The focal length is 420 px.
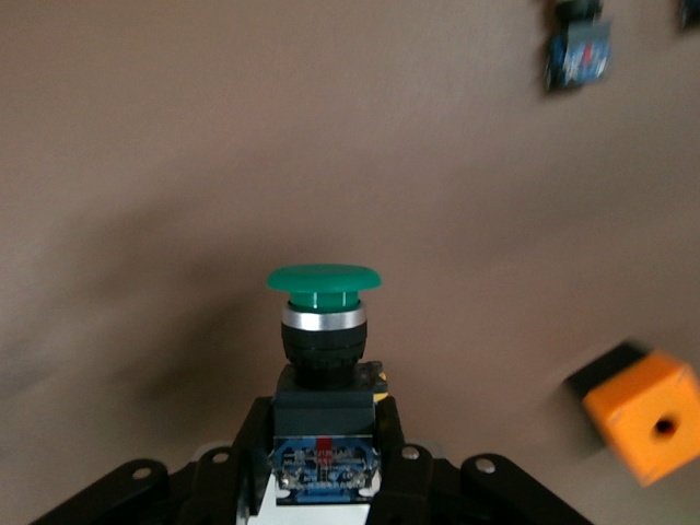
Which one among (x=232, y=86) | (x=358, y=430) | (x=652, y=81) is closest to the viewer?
(x=358, y=430)

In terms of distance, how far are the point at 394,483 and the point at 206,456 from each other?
5.3cm

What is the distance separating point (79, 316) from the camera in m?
0.345

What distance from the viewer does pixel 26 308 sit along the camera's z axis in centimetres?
34.1

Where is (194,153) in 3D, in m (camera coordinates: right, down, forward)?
(-0.123, -0.086, 0.328)

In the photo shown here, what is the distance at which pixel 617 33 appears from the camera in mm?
334

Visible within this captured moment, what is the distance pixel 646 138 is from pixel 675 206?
0.219ft

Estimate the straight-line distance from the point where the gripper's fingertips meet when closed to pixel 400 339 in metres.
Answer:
0.215

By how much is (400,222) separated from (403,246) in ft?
0.067

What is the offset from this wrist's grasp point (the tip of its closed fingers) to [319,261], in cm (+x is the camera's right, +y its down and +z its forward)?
(-1.6, -6.2, 18.9)

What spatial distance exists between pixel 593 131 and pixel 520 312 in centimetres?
16.3

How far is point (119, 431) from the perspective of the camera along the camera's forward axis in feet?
1.207

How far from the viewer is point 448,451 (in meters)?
0.396

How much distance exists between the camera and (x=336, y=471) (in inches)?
5.54

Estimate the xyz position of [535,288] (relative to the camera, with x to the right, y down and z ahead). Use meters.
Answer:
(0.161, 0.021, 0.372)

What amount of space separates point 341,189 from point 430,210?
2.97 inches

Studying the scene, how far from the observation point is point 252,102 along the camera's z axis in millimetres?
324

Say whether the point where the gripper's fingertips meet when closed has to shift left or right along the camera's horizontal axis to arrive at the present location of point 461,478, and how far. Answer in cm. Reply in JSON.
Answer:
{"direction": "right", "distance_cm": 3.9}

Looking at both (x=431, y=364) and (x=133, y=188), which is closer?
(x=133, y=188)

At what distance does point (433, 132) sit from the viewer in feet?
1.110

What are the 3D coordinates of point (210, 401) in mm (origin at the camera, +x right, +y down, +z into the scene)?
(-124, 120, 368)

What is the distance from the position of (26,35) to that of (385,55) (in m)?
0.261

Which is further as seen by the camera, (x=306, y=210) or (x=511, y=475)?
(x=306, y=210)

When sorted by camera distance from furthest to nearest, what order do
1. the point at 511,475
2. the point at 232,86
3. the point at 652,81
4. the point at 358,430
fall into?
1. the point at 652,81
2. the point at 232,86
3. the point at 358,430
4. the point at 511,475

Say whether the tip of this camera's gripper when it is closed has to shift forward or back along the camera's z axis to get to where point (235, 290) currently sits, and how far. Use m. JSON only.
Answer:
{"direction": "forward", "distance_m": 0.187}

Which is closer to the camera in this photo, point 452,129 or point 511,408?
point 452,129

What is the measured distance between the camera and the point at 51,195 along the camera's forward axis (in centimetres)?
32.5
